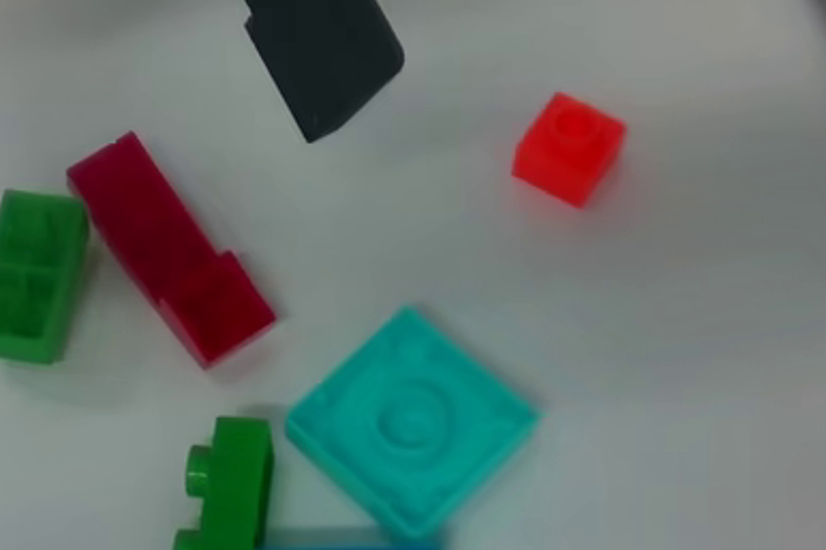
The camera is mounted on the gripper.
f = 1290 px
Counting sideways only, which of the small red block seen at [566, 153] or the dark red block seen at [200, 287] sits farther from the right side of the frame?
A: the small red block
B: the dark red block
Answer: B
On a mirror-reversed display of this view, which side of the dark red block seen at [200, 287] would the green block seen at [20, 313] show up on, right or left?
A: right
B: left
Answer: A
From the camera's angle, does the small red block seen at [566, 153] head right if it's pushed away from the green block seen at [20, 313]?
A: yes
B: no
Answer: A
